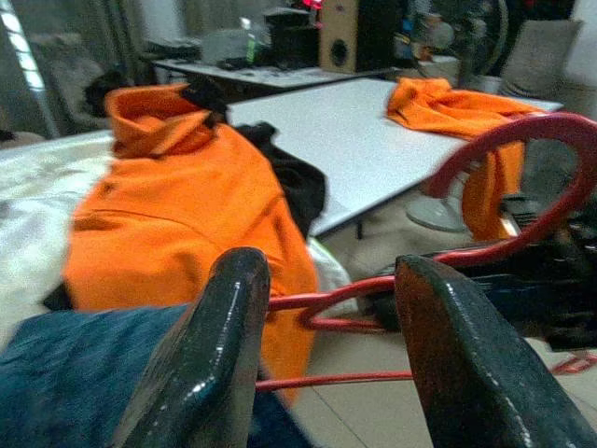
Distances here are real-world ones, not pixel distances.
The segment joining pixel [336, 282] and pixel [179, 195] has a length of 0.221 m.
From pixel [111, 202] to pixel [39, 175] it is 0.314 m.
A straight line from pixel [37, 303] to pixel [81, 273] would be 0.057 m long.
Pixel [39, 175] has a depth from the camera of 0.566 m.
Pixel [483, 333] lies at roughly 0.064 m from the camera.
The estimated depth of pixel [81, 273] from the camera is 0.293 m.
Ranking pixel [336, 282] and pixel [179, 195] by depth, the farther comes out as pixel [336, 282].
